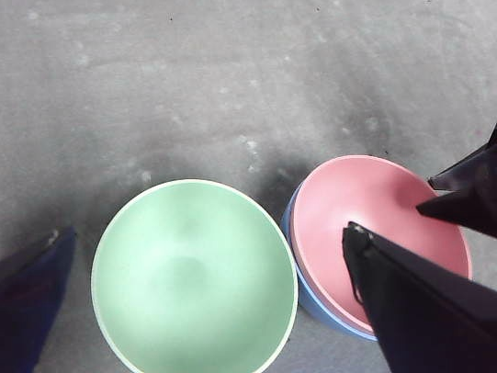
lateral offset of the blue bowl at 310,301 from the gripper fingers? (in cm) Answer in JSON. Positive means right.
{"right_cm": 7.9}
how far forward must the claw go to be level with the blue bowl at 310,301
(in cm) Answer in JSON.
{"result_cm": 15.6}
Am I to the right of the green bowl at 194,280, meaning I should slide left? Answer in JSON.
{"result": true}
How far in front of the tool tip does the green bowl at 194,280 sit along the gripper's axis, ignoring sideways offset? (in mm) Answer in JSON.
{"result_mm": 191}
